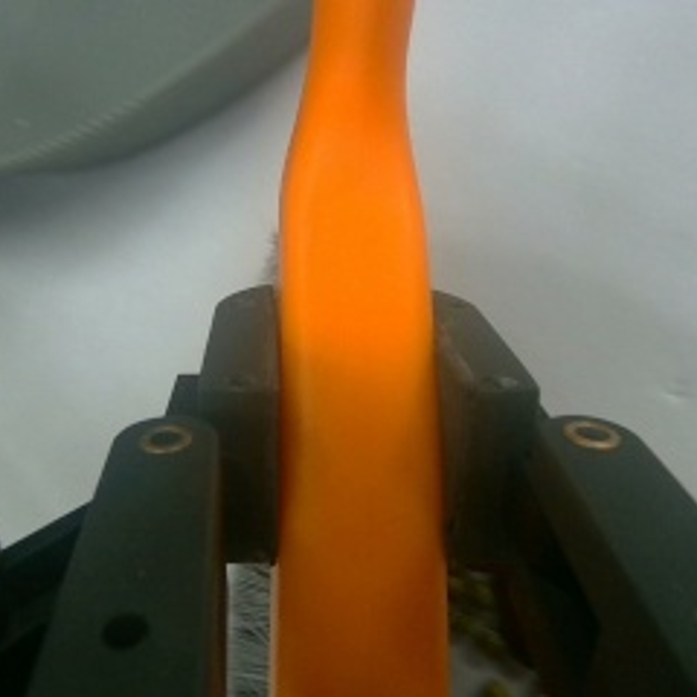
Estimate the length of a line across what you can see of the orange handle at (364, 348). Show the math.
Physical size ≈ 2.0 cm
Opposite edges: (283, 348), (431, 348)
Apparent size = 431 - 283 = 148 px
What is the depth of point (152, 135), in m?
0.18
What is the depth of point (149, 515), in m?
0.06
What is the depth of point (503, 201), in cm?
15.1
